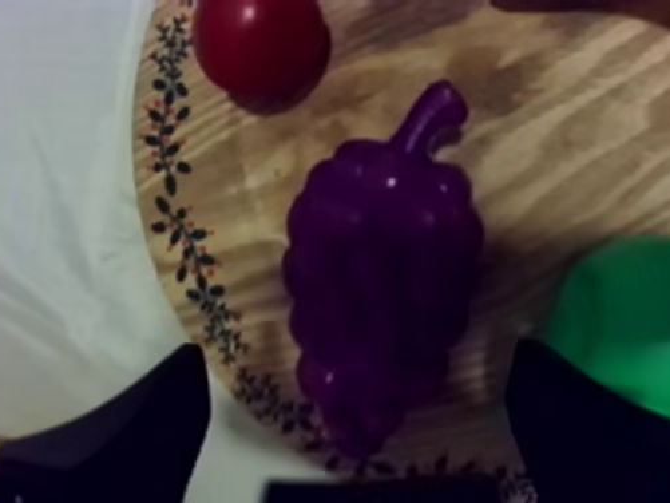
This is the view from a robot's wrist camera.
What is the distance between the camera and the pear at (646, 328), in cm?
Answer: 12.1
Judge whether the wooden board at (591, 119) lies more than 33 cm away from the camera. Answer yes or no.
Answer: No.
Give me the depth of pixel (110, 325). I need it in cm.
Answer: 26.7
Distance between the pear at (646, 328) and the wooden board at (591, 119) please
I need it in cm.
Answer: 8.8
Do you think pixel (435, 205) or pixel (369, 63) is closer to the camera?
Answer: pixel (435, 205)
